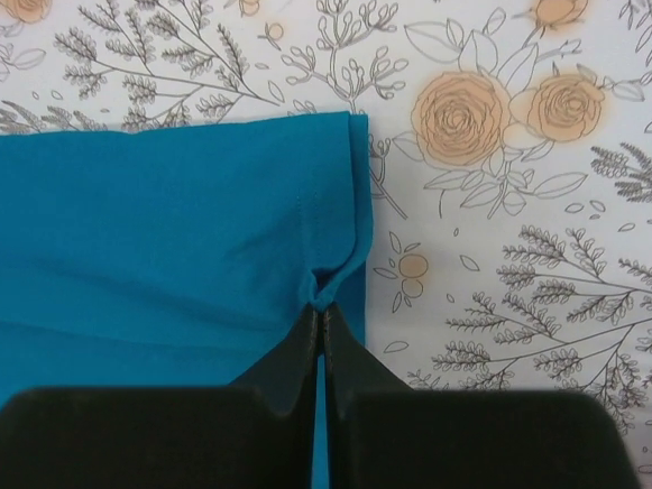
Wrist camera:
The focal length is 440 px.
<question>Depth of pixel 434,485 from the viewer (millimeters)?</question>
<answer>30</answer>
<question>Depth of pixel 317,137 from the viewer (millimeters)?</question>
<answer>184</answer>
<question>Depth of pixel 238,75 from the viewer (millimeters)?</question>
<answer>203</answer>
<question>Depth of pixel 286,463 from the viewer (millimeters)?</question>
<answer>53</answer>
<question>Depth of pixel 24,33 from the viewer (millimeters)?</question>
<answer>225</answer>
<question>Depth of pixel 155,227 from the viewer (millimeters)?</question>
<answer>206</answer>
